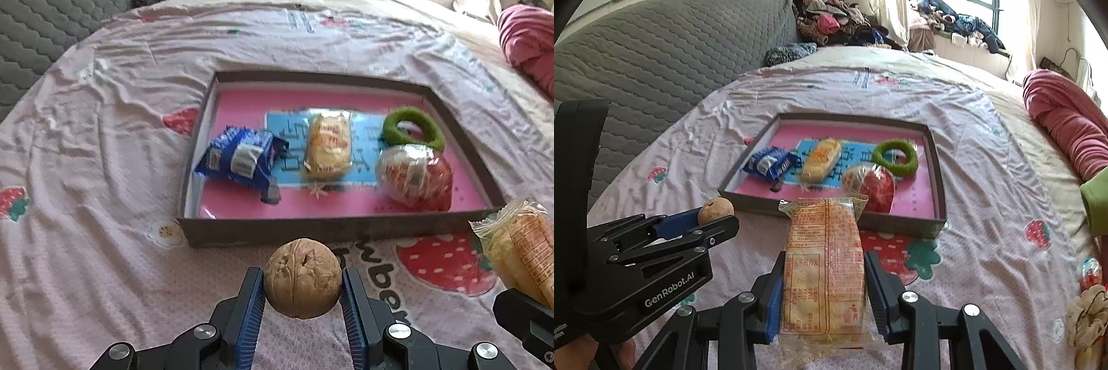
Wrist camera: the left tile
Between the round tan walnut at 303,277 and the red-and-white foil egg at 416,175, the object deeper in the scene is the red-and-white foil egg.
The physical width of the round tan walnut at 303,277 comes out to 3.1 cm.
